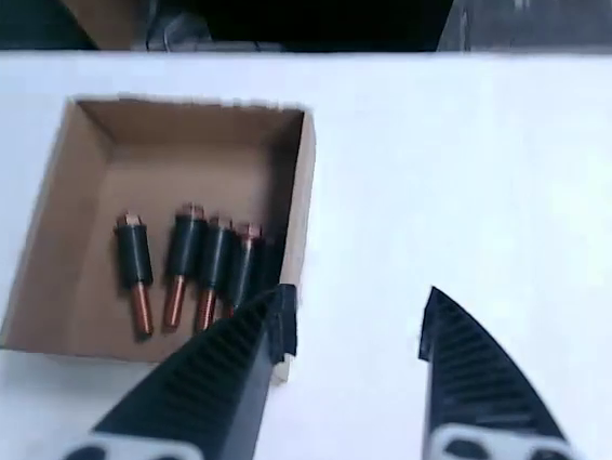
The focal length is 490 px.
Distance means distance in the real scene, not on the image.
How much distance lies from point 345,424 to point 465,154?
0.19 meters

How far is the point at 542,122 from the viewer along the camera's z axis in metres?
0.32

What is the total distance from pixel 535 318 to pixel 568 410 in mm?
52

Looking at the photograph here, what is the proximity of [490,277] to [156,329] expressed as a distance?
0.680 ft

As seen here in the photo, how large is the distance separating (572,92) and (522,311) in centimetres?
15.6

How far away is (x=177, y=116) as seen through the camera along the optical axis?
31.2cm

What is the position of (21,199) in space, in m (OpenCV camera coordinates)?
(-0.191, -0.020, 0.338)

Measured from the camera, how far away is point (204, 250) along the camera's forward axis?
0.30 metres

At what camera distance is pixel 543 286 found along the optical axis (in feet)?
0.95

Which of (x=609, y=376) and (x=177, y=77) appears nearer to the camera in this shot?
(x=609, y=376)

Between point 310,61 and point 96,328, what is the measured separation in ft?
0.76

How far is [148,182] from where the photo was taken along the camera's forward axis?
1.097ft

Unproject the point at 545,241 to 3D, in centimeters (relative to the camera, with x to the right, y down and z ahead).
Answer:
(14.8, 0.7, 29.6)

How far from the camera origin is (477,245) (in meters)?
0.30

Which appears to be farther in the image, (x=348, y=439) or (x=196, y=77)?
(x=196, y=77)

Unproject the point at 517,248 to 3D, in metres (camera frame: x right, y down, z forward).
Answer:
(0.131, 0.011, 0.297)

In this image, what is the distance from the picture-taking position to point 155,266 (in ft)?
1.04

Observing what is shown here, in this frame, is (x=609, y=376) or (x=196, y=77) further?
(x=196, y=77)

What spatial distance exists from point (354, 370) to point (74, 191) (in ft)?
0.68

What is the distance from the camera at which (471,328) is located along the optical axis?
0.371 ft

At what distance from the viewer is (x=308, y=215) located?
31.3cm
